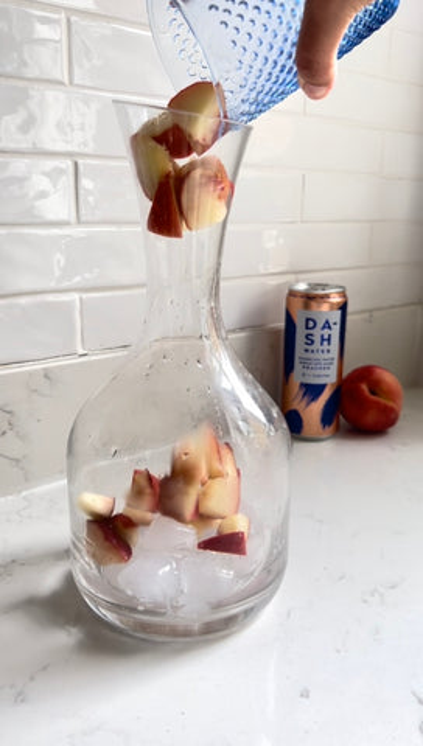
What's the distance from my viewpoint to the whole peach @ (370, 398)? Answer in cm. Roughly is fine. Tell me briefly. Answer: About 95 centimetres.
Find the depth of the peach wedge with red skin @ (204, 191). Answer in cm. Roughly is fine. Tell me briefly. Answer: That's 58 centimetres.
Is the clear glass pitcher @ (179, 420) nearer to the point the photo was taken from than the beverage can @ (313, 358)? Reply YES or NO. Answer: YES.
